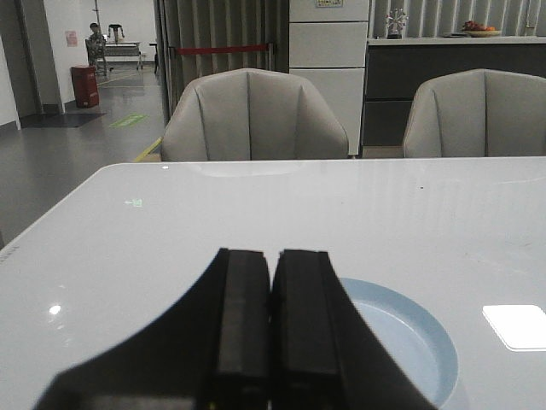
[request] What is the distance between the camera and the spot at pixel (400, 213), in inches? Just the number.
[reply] 25.5
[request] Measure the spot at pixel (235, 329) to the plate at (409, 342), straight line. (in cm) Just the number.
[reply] 34.3
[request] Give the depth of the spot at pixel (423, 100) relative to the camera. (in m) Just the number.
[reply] 1.067
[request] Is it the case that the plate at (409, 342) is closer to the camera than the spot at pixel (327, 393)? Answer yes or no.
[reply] no
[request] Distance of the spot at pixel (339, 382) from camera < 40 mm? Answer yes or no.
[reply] no
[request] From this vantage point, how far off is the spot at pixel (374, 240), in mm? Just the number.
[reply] 562
